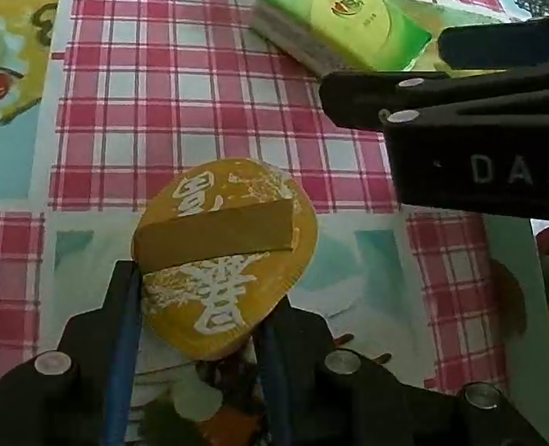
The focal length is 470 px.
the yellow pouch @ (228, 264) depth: 0.104 metres.
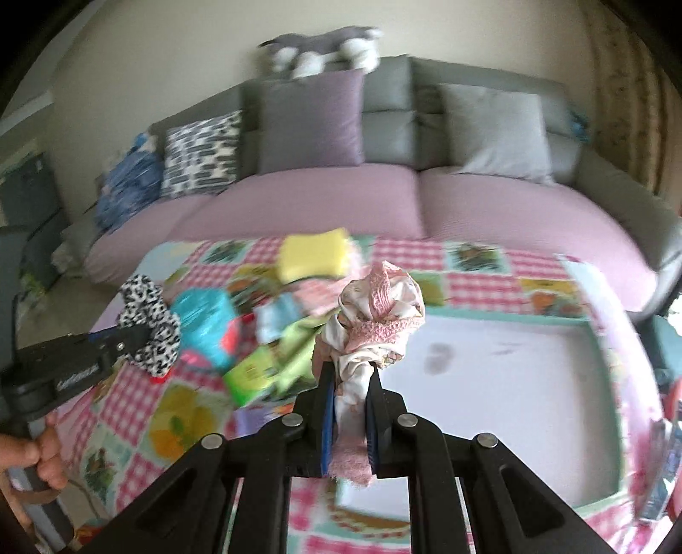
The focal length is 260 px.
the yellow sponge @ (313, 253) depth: 0.349 metres.
